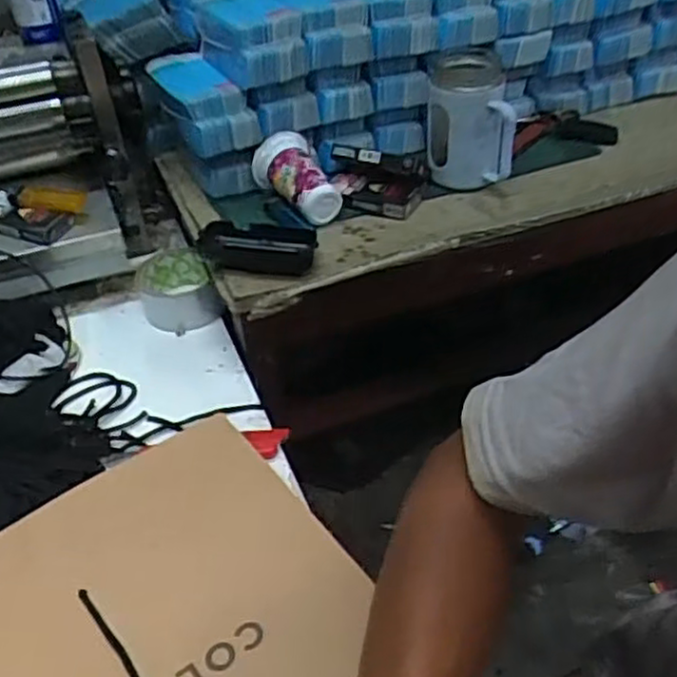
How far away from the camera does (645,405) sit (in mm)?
329

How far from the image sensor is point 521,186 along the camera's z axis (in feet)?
2.58

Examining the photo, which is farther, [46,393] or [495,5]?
[495,5]

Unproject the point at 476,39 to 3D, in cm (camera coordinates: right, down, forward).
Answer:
(15.0, -32.5, 77.9)

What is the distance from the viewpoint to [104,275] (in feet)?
2.55

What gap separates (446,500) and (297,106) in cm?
47.9

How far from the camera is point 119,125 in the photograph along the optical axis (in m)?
0.77

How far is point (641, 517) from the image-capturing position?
39.2cm

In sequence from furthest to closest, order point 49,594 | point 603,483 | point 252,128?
1. point 252,128
2. point 49,594
3. point 603,483

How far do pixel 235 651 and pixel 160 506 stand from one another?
0.12m

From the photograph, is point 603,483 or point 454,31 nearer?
point 603,483

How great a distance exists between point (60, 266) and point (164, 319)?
12.0cm

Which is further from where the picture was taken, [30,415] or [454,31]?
[454,31]

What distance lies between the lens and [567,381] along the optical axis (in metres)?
0.37

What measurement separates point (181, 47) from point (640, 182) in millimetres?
528

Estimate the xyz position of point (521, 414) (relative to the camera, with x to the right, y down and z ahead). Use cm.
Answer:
(9.9, 4.1, 38.8)

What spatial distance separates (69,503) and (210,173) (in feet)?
1.33

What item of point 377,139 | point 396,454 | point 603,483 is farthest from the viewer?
point 396,454

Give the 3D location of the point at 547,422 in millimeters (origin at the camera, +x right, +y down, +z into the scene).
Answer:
(109, 44, 374)

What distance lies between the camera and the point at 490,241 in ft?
2.36

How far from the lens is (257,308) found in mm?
651

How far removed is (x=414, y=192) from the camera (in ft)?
2.50

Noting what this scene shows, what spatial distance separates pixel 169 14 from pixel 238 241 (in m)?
0.31
